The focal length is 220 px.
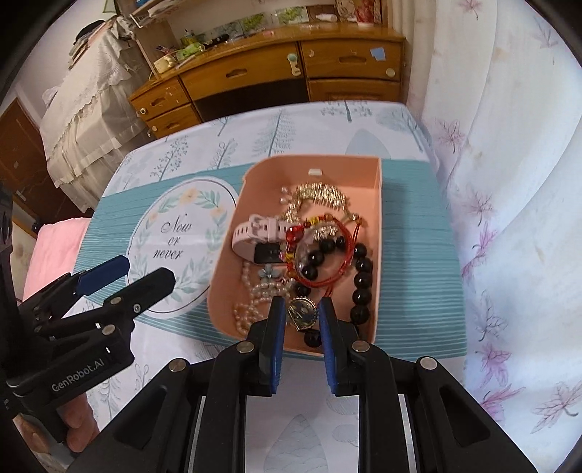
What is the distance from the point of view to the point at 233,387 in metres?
0.057

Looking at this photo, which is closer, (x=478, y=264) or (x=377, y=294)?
(x=377, y=294)

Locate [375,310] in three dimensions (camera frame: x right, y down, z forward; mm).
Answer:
(51, 41, 142)

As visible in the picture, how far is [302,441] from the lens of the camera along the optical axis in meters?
0.143

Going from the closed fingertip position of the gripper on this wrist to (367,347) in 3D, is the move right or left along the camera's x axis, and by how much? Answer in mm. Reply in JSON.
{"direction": "right", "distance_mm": 25}

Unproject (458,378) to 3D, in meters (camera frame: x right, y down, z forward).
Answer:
(0.143, 0.116, 0.140)

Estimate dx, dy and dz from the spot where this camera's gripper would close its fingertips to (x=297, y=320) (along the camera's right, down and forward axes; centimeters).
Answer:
(-0.3, 0.6, 0.1)

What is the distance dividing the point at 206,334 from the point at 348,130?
0.325 m

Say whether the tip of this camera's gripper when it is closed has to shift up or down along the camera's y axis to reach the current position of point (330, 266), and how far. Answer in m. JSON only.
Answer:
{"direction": "up", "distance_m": 0.022}

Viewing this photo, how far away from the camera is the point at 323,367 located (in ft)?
0.564

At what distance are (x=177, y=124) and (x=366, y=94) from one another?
0.862 meters

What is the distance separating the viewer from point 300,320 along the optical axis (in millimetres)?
130

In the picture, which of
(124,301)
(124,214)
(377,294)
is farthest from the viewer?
(124,214)

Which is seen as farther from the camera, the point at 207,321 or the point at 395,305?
the point at 207,321

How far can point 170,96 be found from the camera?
682 millimetres

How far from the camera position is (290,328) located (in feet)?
0.611

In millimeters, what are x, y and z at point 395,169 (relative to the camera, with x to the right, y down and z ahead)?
(117, -101, 247)

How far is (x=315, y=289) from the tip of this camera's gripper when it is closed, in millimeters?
71

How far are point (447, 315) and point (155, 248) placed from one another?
0.355m

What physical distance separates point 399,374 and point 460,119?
560 mm

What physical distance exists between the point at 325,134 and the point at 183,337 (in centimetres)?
32.2

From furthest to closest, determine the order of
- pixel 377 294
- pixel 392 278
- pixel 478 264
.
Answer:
1. pixel 478 264
2. pixel 392 278
3. pixel 377 294

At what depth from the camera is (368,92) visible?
0.641 meters

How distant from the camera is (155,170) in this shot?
348mm

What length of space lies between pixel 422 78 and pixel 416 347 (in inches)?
26.99

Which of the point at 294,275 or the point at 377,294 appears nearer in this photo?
the point at 377,294

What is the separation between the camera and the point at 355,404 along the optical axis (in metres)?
0.152
